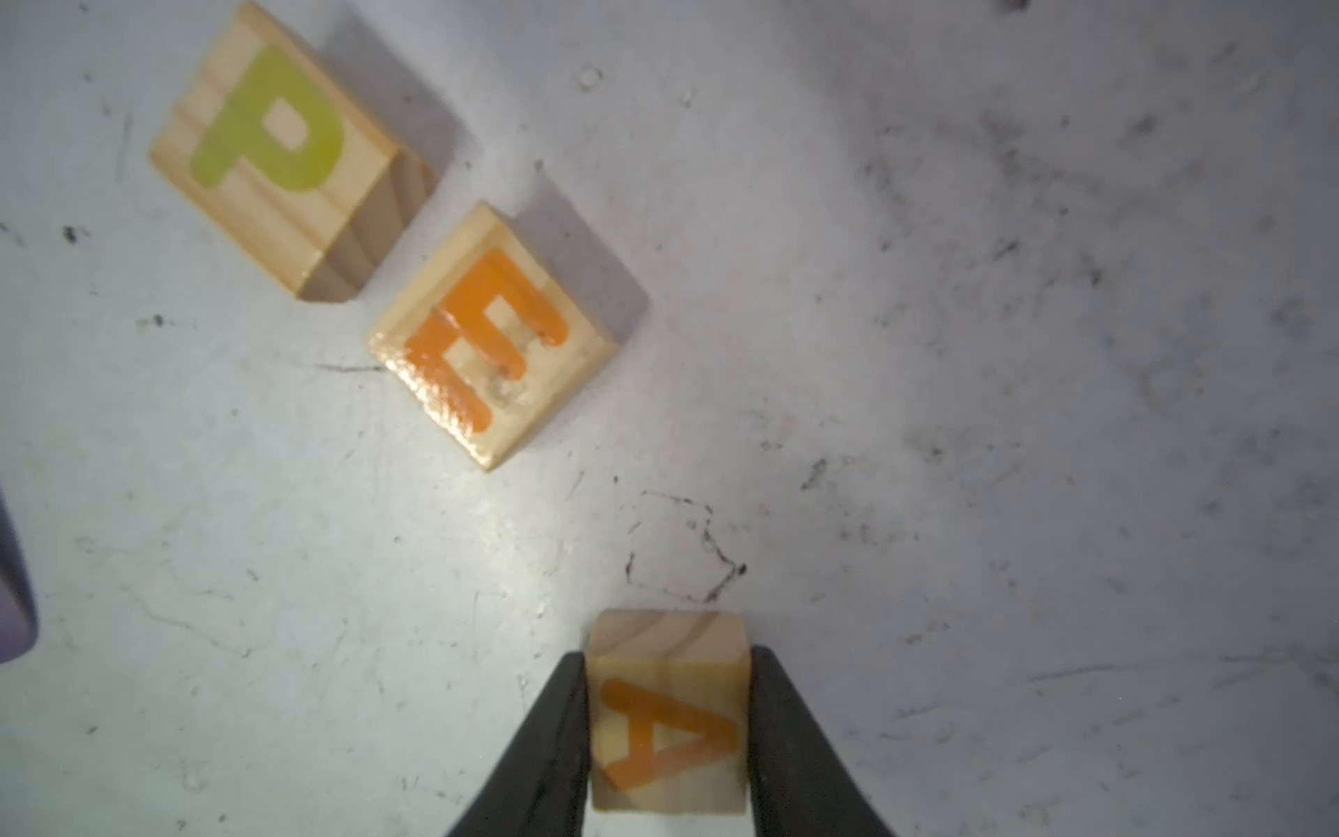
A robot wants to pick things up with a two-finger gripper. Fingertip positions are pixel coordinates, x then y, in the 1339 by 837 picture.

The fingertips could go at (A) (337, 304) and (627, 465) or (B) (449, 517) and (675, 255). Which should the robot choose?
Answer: B

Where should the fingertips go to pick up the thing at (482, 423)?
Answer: [[414, 444], [611, 230]]

